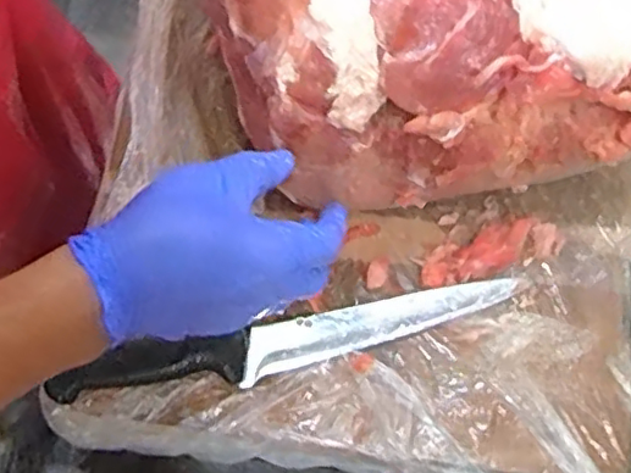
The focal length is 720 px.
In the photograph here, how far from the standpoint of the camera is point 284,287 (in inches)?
15.52

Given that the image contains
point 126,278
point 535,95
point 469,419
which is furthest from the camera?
point 469,419

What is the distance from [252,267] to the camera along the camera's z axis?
1.223ft

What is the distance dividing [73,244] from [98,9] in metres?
1.298

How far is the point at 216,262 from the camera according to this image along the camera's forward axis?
365 millimetres

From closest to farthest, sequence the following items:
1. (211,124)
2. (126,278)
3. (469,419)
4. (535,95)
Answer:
(126,278) < (535,95) < (469,419) < (211,124)

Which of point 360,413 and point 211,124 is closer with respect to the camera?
point 360,413

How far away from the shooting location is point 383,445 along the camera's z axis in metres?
0.480

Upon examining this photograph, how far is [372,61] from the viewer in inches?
15.47

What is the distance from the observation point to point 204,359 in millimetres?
489

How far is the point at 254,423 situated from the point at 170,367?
0.222 ft

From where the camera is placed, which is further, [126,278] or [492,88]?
[492,88]

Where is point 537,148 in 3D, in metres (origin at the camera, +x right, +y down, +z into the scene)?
(0.135, -0.054, 0.439)

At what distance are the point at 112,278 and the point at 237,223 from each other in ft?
0.229

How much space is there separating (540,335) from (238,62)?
27.4cm

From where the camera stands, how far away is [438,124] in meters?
0.398

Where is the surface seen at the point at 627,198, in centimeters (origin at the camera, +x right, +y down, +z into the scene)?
(22.8, -2.8, 52.5)

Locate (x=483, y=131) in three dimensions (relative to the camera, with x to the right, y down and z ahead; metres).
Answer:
(0.100, -0.063, 0.429)

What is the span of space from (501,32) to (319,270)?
0.162m

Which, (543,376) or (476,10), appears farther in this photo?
(543,376)

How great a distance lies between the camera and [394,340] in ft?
1.653

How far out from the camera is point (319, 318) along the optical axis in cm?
50.1

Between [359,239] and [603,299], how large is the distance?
17.7cm
